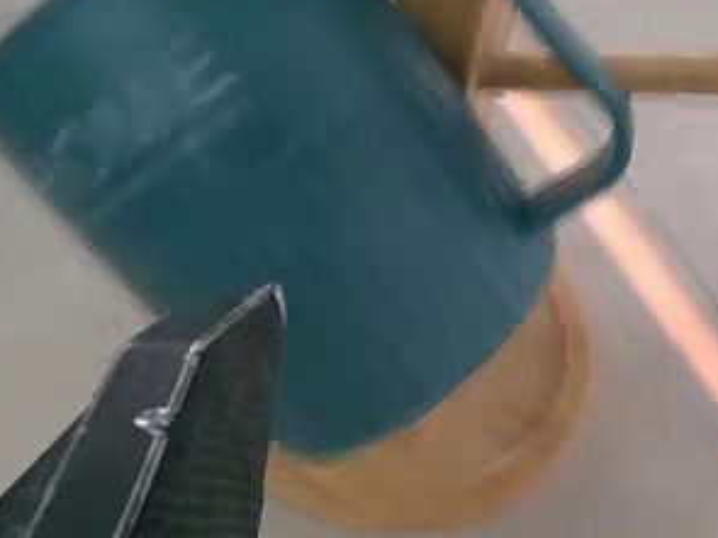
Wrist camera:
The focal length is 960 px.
Question: How far into the scene is the surface at [261, 342], counting from the camera (cm)? Roughly is fine.
Answer: Roughly 10 cm.

Question: How far is the surface at [52, 23] located from the surface at [261, 342] (cm)? Roughly is fine.
Answer: My estimate is 9 cm.

Question: camera distance: the surface at [707, 410] less than the surface at [181, 327]?
Answer: No.

Question: How far from the surface at [181, 327] is the surface at [385, 161] (cm)? Roughly is fine.
Answer: My estimate is 9 cm.

Question: Depth estimate for the surface at [436, 310], please. I need it in cm. Roughly is fine.
Answer: Close to 18 cm.

Question: How far does the surface at [429, 130] sit from the surface at [436, 310] (cm)? Roughly is fine.
Answer: About 3 cm apart.

